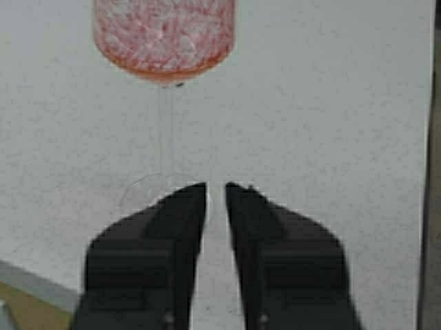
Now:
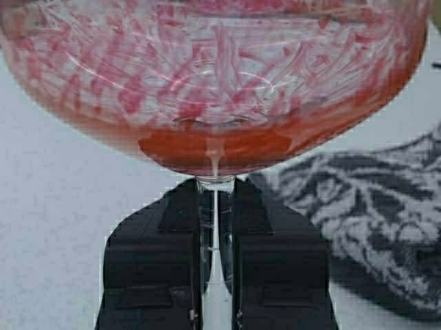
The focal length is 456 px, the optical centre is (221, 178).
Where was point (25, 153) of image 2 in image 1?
hidden
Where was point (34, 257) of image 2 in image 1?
[109, 90]
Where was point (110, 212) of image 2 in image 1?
hidden
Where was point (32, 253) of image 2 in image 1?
[108, 88]
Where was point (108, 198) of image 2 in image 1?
hidden
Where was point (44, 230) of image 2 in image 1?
[113, 79]
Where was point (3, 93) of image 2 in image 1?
out of view
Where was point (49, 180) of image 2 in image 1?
hidden
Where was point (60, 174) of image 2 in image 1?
hidden
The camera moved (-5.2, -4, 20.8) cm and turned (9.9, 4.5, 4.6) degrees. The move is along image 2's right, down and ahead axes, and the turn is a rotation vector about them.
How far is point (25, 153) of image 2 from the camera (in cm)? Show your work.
Match in image 1: hidden, so can't triangulate
Estimated depth ≈ 33.4 cm
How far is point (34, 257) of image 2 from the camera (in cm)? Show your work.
Match in image 1: (109, 90)
Lens distortion: small
With the camera's turn undone = (109, 90) rotated by (-9.9, -4.5, -4.6) degrees = (69, 179)
Parallax in y = 179 - 257 = -78 px
Pixels from centre = 179 - 178 = 1 px
Depth = (focal length · move down - pixels from centre · move ahead) / parallax = (456 · (-4) - 1 · 20.8) / (-78) = (-1824 - 20.8) / (-78) = -1844.8 / (-78) = 23.7 cm
